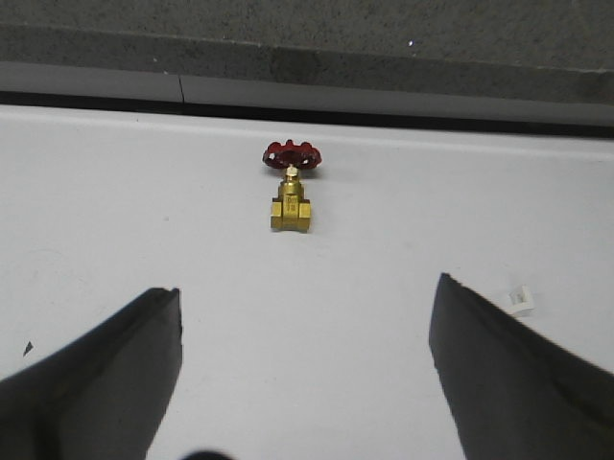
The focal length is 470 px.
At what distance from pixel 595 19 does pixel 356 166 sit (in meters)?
0.258

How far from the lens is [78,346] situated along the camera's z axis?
0.267 feet

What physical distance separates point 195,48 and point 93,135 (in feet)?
0.451

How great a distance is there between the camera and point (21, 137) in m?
0.437

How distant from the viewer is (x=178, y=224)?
15.89 inches

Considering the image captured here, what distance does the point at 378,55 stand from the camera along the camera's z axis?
392 millimetres

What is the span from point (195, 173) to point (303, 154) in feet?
0.336

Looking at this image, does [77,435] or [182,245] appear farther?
[182,245]

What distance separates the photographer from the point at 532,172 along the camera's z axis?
46.5cm

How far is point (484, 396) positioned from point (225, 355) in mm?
284

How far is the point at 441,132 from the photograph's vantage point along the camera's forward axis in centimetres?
48.2

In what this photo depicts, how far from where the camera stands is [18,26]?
0.373 m

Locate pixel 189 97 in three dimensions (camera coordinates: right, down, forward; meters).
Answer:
(-0.115, -0.108, 0.459)

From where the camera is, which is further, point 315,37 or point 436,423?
point 315,37

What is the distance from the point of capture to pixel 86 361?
77mm

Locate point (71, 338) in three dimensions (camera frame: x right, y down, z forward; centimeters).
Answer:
(-17.3, 9.5, 34.6)

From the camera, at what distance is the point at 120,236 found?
0.393 m

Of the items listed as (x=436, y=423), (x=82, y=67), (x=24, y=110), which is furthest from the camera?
(x=24, y=110)

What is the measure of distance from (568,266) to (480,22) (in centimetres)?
22.8

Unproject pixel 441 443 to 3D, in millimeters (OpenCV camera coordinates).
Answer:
(93, 163, 329)

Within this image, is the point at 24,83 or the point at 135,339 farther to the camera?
the point at 24,83

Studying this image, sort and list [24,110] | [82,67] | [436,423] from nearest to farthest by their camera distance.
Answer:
[436,423]
[82,67]
[24,110]

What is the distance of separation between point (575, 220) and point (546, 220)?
0.091 ft
